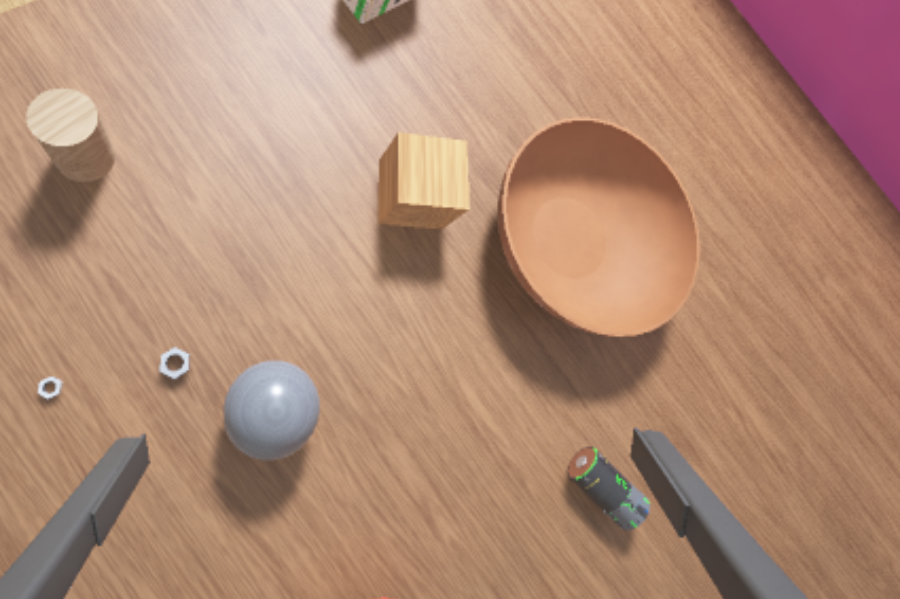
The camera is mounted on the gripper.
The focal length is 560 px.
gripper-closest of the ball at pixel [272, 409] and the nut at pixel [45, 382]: The ball
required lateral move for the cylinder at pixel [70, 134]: Left
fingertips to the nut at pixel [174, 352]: 33.5 centimetres
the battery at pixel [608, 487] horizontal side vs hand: Right
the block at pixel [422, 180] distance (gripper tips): 34.2 centimetres
